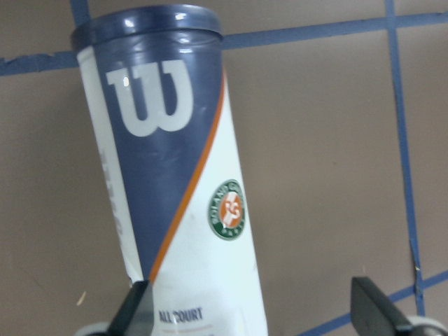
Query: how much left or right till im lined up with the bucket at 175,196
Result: left: 3.5 cm
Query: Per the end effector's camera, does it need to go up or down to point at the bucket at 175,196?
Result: up
